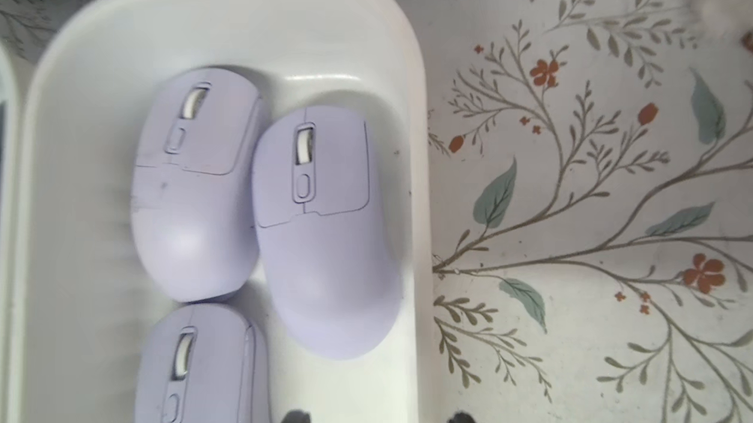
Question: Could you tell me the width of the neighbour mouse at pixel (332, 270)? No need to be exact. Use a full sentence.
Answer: Width-wise, the neighbour mouse at pixel (332, 270) comes in at 2 in.

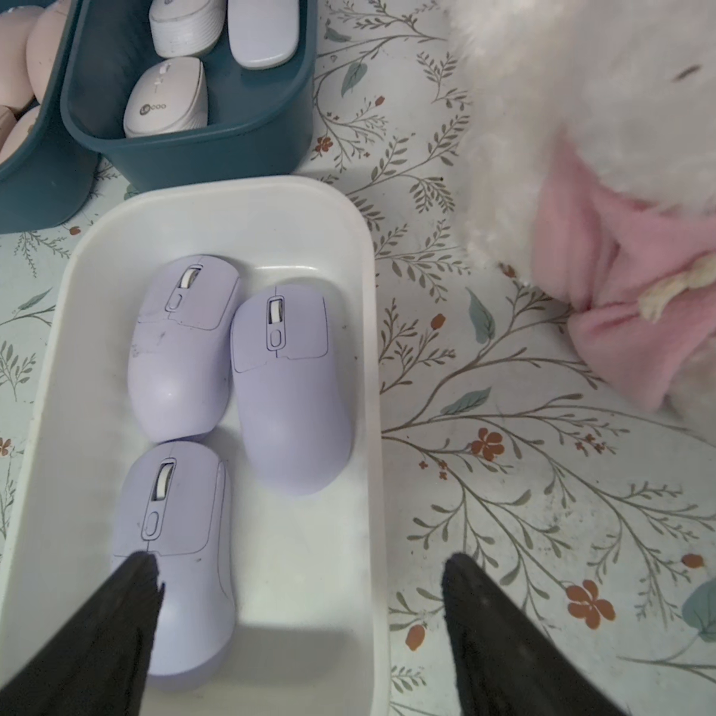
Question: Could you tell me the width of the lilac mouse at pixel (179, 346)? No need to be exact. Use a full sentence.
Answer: Width-wise, the lilac mouse at pixel (179, 346) comes in at 2 in.

